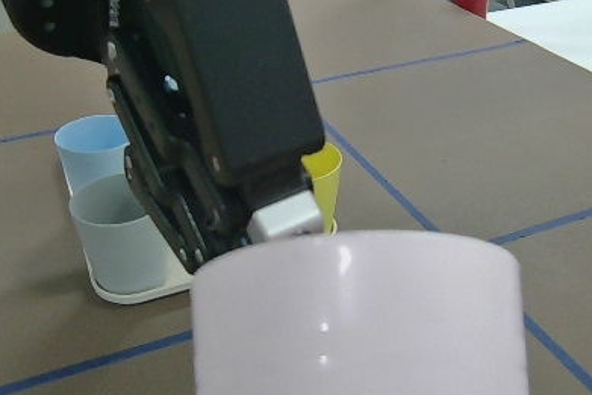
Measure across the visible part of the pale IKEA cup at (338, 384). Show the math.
Real span: about 7.2 cm
Opposite edges: (197, 391), (525, 376)
Span in pixels = sqrt((525 - 197)^2 + (391 - 376)^2) = 328 px
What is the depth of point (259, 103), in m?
0.189
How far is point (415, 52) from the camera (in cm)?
104.6
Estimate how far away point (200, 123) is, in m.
0.191
